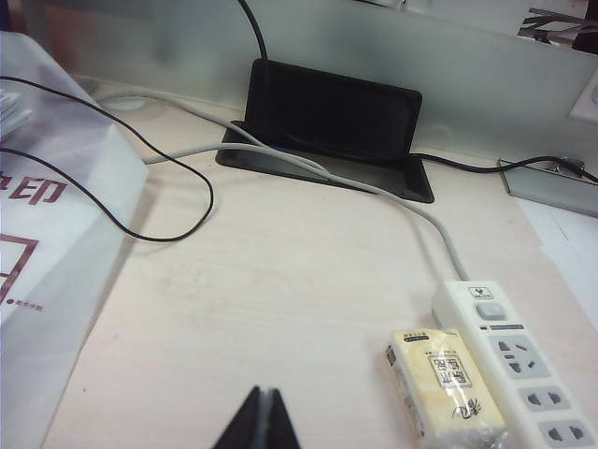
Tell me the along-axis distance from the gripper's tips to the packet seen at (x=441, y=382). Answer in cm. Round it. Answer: Approximately 13 cm
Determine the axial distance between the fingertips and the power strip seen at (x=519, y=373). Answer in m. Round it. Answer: Approximately 0.14 m
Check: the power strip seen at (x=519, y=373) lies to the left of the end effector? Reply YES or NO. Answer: NO
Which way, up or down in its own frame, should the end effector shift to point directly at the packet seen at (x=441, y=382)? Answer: Down
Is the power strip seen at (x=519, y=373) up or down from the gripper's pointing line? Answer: Down
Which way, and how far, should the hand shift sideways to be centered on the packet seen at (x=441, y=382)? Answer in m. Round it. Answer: 0.10 m to the right
